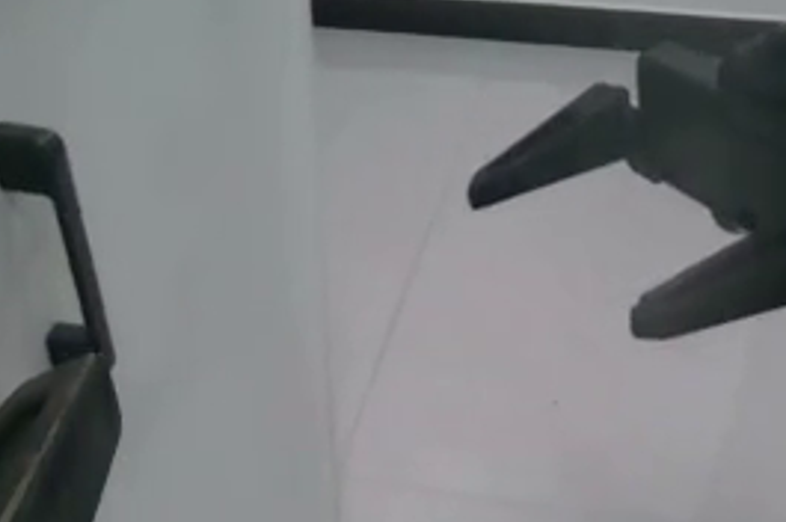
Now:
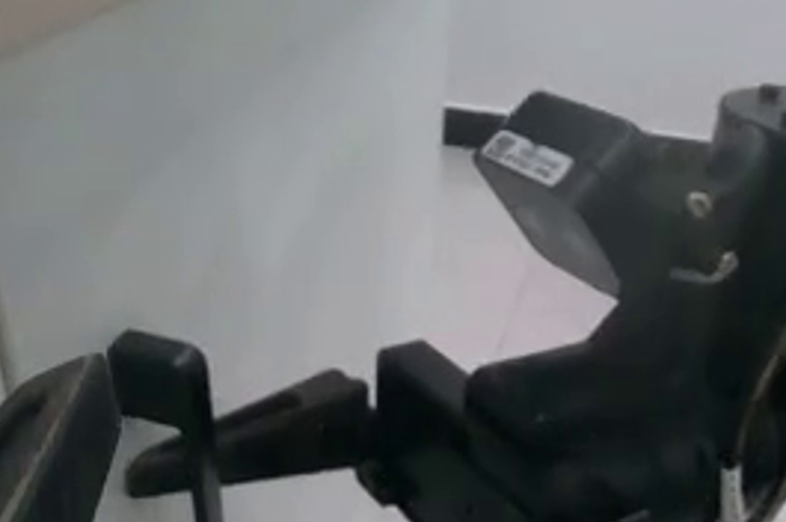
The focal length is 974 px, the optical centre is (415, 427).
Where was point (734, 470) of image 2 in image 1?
moved
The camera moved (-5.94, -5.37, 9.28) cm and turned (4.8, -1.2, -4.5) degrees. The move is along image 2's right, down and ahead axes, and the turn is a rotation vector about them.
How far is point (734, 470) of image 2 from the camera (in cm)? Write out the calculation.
Match in image 1: it moved, so can't triangulate
Depth by eye ≈ 25.1 cm
